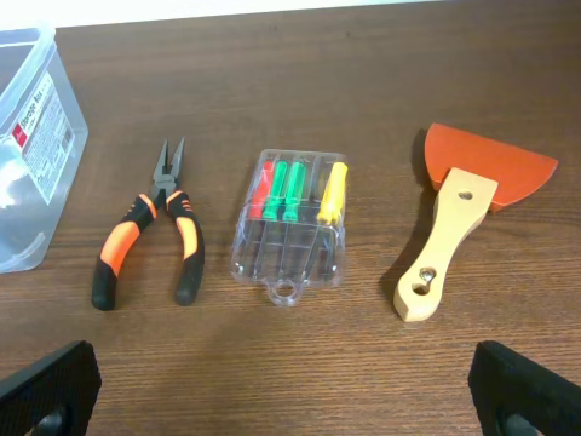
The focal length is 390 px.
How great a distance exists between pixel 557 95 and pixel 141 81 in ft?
1.42

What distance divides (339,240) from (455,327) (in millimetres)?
91

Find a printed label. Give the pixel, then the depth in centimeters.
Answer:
(42, 127), 26.9 centimeters

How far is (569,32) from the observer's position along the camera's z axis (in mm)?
480

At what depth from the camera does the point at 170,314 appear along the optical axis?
242mm

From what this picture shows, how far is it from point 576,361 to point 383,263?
117mm

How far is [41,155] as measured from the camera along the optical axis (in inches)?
10.50

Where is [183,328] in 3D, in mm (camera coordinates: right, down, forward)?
(-65, 67, 235)

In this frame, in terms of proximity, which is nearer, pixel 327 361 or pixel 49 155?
pixel 327 361

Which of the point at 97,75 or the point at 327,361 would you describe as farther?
the point at 97,75

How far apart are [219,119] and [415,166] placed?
0.19m

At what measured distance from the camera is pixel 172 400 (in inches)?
8.19

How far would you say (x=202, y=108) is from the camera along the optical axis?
0.39m

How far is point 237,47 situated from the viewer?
479 millimetres

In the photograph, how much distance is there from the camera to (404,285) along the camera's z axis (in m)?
0.23

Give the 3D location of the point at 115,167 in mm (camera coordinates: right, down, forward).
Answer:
(-151, -43, 334)

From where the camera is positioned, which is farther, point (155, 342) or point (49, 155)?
point (49, 155)

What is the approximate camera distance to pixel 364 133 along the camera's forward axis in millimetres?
357
